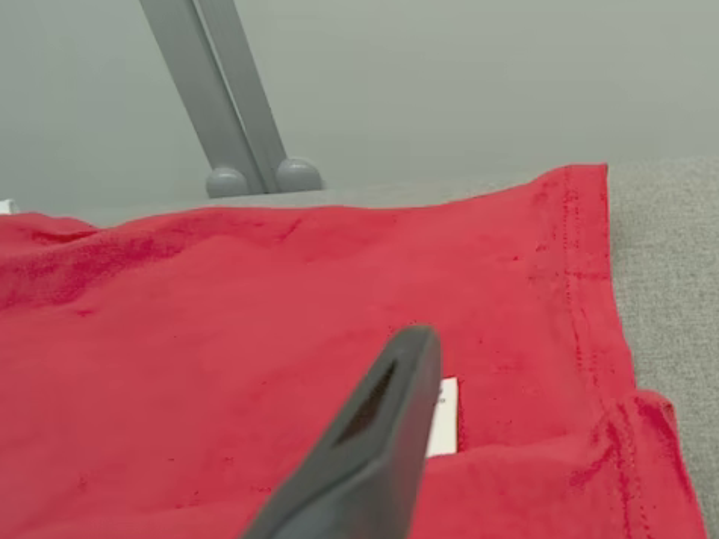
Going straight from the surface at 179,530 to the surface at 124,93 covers 594 mm.
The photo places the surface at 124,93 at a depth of 735 mm.
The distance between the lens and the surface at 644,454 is 175 mm.
